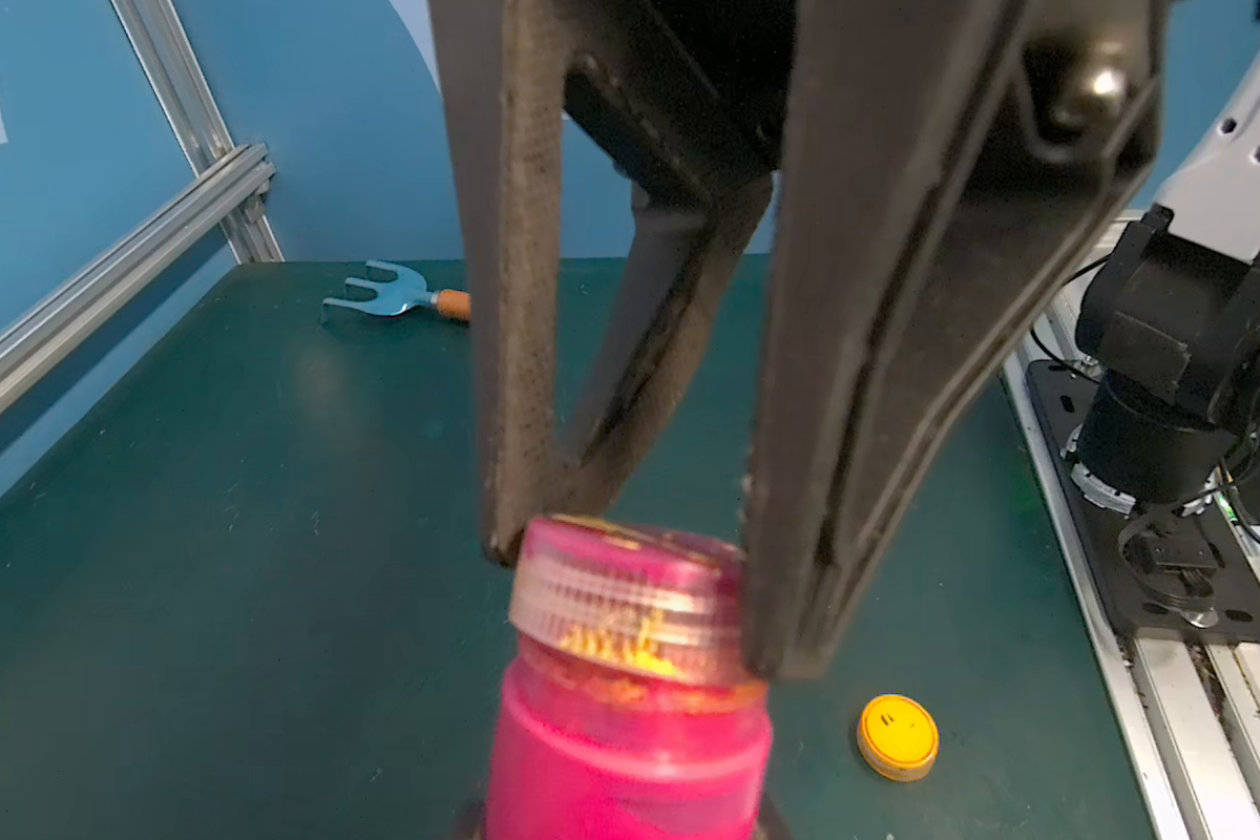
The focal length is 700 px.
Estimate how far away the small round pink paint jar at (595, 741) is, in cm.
7.8
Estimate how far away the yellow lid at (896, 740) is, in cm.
30.5
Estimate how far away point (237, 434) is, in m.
0.523
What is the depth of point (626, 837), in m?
0.073
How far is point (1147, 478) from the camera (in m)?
0.361
